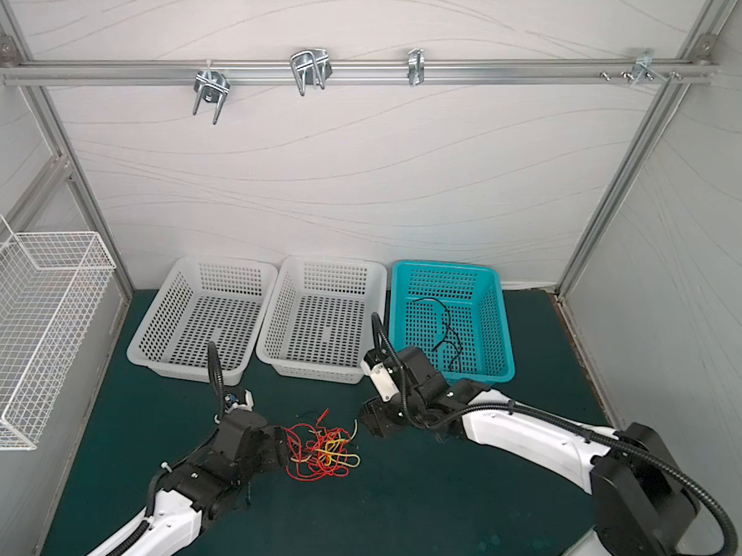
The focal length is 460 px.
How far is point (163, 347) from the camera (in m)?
1.092
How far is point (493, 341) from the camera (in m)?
1.062
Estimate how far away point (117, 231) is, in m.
1.120
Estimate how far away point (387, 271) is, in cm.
115.3
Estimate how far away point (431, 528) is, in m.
0.854
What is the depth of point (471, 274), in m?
1.165
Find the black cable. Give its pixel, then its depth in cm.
(450, 329), 115.9 cm
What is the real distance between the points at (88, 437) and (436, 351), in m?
0.810
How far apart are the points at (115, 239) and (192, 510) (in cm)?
82.1
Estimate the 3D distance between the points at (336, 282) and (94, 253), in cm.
60.3
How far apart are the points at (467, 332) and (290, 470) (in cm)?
56.7
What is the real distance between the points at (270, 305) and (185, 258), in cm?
28.0
